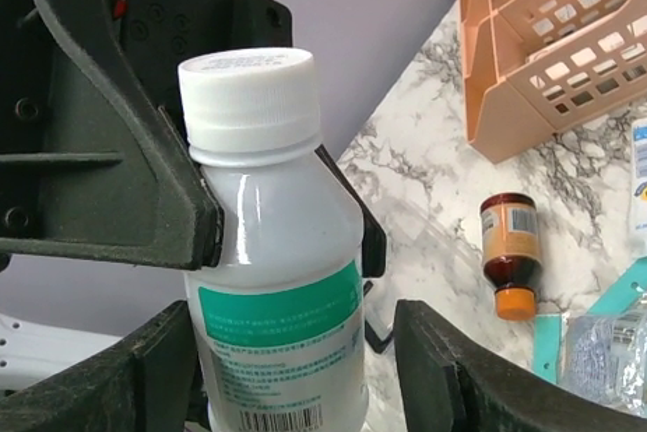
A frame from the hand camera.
1. If the small white bottle at (277, 312) were pushed to the orange cap at (516, 302), would it move closer to the viewer or farther from the viewer?
a: closer
b: farther
b: farther
2. If a person carried the brown medicine bottle at (512, 266) to the small white bottle at (277, 312), would they be moving it farther from the camera or closer to the camera?
a: closer
b: farther
a: closer
3. If the robot picked up the small white bottle at (277, 312), would it need to carry it left or right to reach the orange cap at (516, 302)?
a: right
b: left
a: right
4. Is the brown medicine bottle at (512, 266) wider than 0.06 m in width?
a: Yes
b: No
b: No
5. If the robot picked up the brown medicine bottle at (512, 266), which horizontal direction would it need to carry it to reach the small white bottle at (277, 312)?
a: right
b: left
b: left
